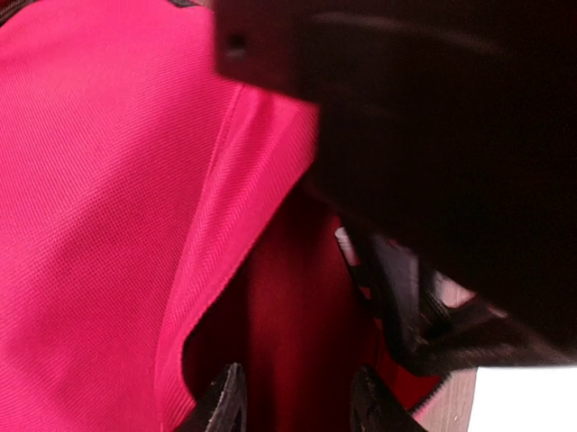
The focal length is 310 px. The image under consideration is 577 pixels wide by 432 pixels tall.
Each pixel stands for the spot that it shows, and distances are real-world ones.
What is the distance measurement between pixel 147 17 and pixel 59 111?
0.216 ft

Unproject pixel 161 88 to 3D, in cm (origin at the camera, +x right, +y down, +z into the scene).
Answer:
(-5.2, -5.0, 10.7)

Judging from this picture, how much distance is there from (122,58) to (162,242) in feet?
0.268

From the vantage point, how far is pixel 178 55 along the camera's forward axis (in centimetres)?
11.3

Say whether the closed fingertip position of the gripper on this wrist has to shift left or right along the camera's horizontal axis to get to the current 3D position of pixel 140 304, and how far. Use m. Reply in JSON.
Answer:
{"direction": "left", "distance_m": 0.056}

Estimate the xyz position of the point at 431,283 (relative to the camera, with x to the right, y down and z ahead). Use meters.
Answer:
(0.044, 0.022, 0.090)

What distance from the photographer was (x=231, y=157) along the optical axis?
115mm

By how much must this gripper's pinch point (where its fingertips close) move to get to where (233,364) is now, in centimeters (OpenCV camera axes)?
(-2.1, -0.7, -0.5)

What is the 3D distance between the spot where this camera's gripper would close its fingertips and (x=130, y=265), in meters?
0.069

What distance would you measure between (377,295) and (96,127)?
0.361ft

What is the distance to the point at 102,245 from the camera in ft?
0.293

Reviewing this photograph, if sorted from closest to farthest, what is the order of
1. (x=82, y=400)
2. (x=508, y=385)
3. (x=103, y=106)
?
(x=82, y=400) → (x=103, y=106) → (x=508, y=385)

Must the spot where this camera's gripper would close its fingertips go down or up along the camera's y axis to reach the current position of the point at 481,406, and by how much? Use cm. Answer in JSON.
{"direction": "down", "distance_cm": 29.4}

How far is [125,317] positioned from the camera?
0.300ft

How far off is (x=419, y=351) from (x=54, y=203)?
12.6cm

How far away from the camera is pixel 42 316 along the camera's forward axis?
0.237ft

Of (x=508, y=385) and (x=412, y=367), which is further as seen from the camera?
(x=508, y=385)

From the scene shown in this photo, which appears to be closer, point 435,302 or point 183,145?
point 435,302

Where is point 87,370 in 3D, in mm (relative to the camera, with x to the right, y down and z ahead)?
(-70, 53, 78)

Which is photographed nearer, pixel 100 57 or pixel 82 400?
pixel 82 400

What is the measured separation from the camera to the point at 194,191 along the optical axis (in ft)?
0.379

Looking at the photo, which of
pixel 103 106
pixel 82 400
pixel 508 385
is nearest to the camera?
pixel 82 400

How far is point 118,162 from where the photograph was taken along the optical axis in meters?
0.096

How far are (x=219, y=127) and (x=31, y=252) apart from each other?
88 millimetres

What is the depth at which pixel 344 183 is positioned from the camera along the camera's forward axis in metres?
0.051

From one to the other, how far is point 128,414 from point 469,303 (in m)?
0.125

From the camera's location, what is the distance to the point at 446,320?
8.9cm
